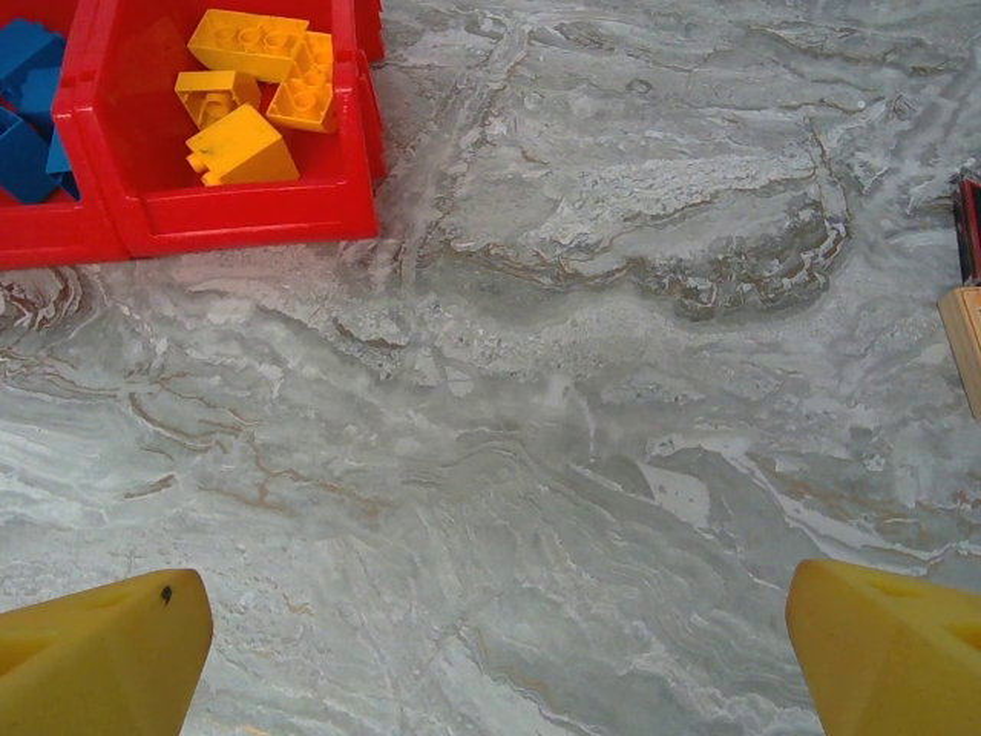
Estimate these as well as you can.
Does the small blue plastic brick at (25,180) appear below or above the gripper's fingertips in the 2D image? Above
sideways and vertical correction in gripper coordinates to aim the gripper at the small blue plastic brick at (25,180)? 245 millimetres to the left, 29 millimetres up
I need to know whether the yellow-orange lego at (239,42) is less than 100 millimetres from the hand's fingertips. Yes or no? No
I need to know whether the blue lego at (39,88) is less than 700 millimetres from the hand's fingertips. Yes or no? Yes
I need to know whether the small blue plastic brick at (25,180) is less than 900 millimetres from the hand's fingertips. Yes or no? Yes
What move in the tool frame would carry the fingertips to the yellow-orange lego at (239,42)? 144 millimetres to the left, 96 millimetres up, 317 millimetres forward
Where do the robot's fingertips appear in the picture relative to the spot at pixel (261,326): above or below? Below
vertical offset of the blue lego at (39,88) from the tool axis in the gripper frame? 72 millimetres up
